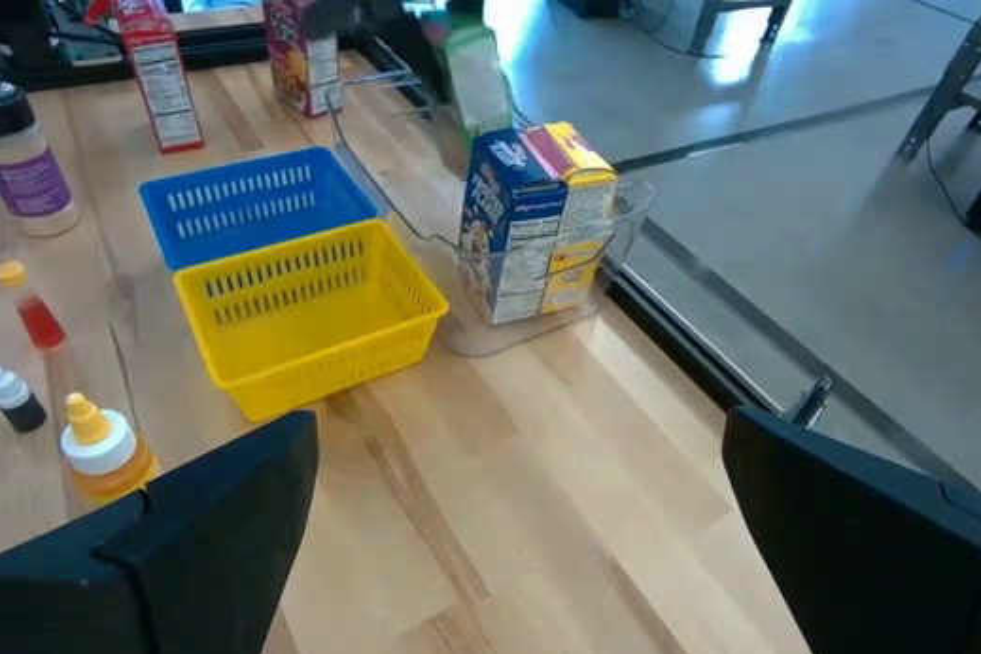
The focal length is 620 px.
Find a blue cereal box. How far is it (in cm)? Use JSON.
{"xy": [516, 189], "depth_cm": 38.6}
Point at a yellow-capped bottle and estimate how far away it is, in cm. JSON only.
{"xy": [110, 456], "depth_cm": 27.1}
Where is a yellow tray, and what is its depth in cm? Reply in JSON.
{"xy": [316, 309], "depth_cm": 46.7}
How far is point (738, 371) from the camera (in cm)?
45.3
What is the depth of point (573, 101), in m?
2.74
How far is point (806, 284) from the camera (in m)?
1.96
